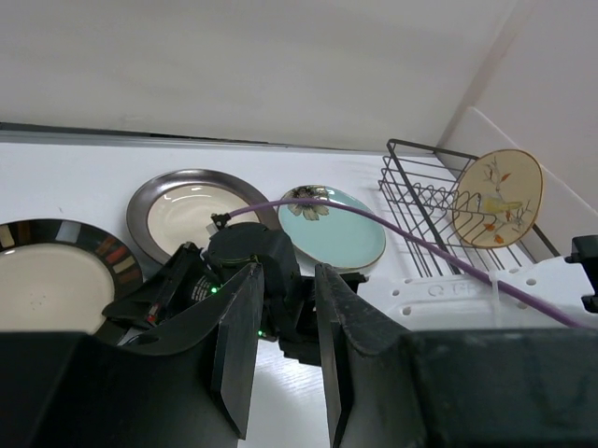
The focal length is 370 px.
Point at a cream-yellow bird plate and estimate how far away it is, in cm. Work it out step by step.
Position in the image: (497, 203)
Edges: (498, 150), (498, 246)
Span in the image = 246 - 150 = 96 px
True span ≈ 18.6 cm
Depth = focal length · true span / span in the image = 370 · 18.6 / 96 = 71.7 cm
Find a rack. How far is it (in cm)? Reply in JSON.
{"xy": [436, 196], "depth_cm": 85.7}
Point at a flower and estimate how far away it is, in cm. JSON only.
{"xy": [314, 191], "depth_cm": 68.9}
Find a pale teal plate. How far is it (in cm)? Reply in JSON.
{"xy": [341, 238], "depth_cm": 63.7}
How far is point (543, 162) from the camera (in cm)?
80.1
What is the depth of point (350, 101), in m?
0.816
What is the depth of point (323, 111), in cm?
81.0
